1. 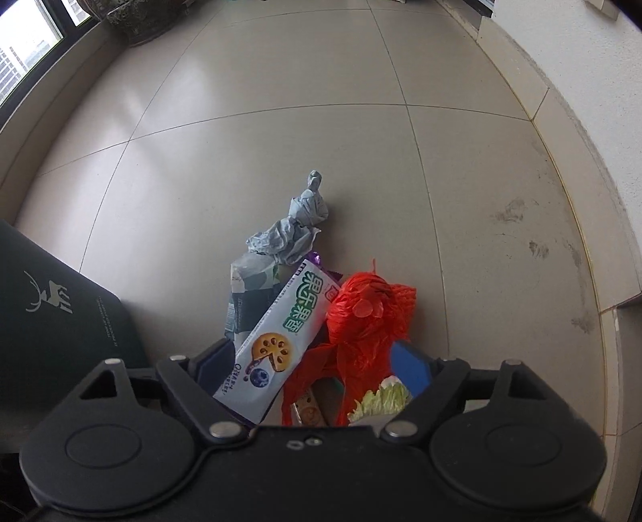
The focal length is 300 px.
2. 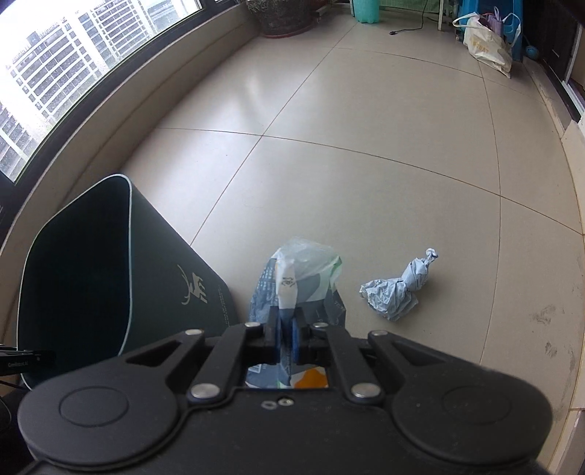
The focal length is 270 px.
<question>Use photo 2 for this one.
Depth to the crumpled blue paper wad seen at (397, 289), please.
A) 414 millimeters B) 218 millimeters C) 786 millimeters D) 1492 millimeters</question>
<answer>A) 414 millimeters</answer>
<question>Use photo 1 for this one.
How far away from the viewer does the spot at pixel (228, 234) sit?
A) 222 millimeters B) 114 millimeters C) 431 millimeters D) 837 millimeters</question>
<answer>C) 431 millimeters</answer>
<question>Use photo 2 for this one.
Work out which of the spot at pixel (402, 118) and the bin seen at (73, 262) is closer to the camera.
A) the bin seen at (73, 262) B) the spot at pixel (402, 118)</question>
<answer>A) the bin seen at (73, 262)</answer>
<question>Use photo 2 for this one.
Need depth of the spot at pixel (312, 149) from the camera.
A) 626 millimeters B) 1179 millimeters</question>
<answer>A) 626 millimeters</answer>
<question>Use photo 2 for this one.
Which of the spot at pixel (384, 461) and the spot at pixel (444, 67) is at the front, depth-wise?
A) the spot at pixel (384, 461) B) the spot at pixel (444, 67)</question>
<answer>A) the spot at pixel (384, 461)</answer>
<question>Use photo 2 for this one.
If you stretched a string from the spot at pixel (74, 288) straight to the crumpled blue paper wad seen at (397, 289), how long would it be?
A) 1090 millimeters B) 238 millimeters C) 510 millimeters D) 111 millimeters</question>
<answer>C) 510 millimeters</answer>
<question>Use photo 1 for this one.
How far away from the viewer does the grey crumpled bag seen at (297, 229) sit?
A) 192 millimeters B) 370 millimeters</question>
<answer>B) 370 millimeters</answer>
